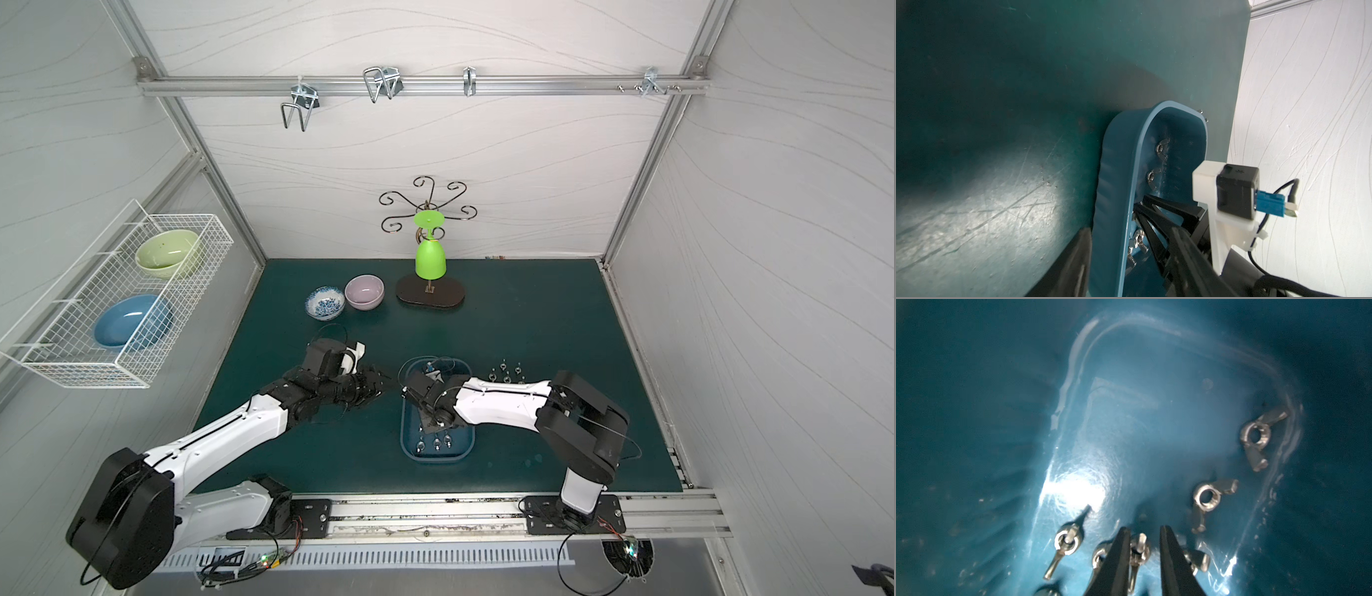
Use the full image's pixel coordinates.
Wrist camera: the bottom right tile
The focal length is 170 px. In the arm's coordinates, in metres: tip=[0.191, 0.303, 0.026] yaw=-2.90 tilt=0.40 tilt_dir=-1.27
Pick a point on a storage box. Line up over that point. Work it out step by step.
Storage box: pixel (1127, 427)
Going straight down, the gripper lands at: (1135, 527)
Gap right in the image ≈ -0.006 m
Gap up in the image ≈ 0.060 m
Image right, in the arm's axes = (cos(yaw), sin(yaw)) = (cos(-2.90), sin(-2.90)) = (-0.971, -0.239)
Image up, in the arm's axes = (-sin(yaw), cos(yaw)) = (0.239, -0.971)
Move = gap right · image right + gap up · image up = -0.006 · (-0.971, -0.239) + 0.060 · (0.239, -0.971) = (0.020, -0.057) m
Goal = tip + move = (0.191, 0.303) + (0.020, -0.057) = (0.211, 0.246) m
Length of the move = √(0.020² + (-0.057)²) = 0.060 m
Lined up before moving (within 0.02 m)? 0.060 ≥ 0.02, so no
